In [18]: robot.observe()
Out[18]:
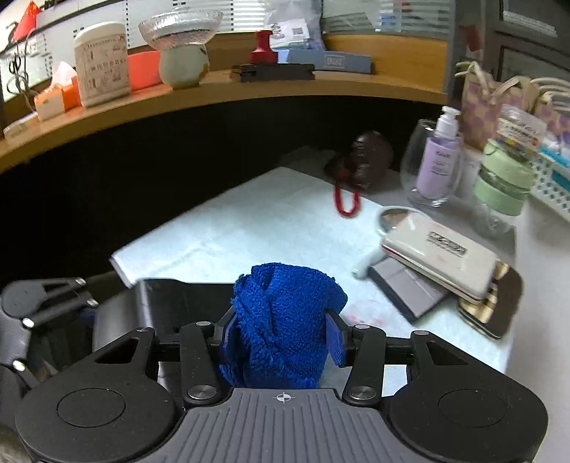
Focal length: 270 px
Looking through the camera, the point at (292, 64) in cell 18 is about 0.319 meters away.
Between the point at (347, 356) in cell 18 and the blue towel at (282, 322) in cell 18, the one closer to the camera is the point at (347, 356) in cell 18.
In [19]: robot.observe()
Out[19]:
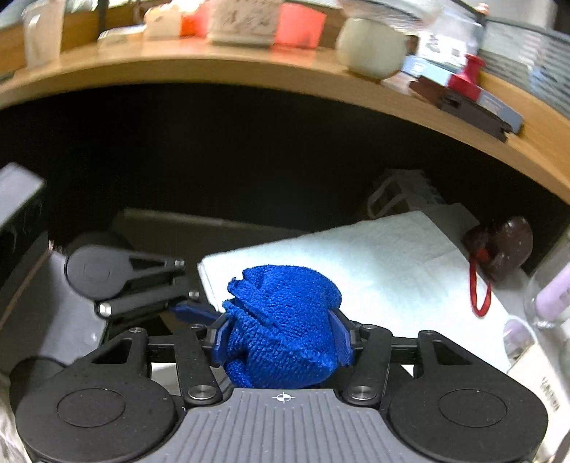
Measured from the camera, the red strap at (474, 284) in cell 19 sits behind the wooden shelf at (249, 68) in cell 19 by 0.060 meters.
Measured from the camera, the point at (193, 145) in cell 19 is 0.856 meters away.
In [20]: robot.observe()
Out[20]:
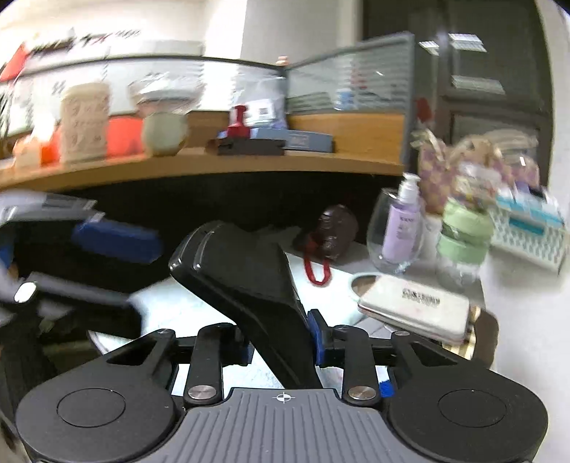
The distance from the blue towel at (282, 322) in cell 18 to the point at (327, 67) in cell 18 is 0.673 meters.
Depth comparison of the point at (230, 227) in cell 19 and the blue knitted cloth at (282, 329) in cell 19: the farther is the point at (230, 227) in cell 19.
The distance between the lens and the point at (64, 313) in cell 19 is 0.108 meters.
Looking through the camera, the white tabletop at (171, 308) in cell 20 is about 0.277 meters away.
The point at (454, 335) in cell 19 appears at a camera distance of 0.215 meters.
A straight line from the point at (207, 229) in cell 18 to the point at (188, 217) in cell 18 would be 0.035 meters long.
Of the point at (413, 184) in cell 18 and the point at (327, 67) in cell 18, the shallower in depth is the point at (413, 184) in cell 18.
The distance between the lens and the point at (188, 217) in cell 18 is 0.319 meters.
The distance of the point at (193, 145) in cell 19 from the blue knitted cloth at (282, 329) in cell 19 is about 0.874 meters.
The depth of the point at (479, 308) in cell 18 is 0.217 meters.
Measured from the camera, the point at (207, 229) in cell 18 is 0.305 meters away.
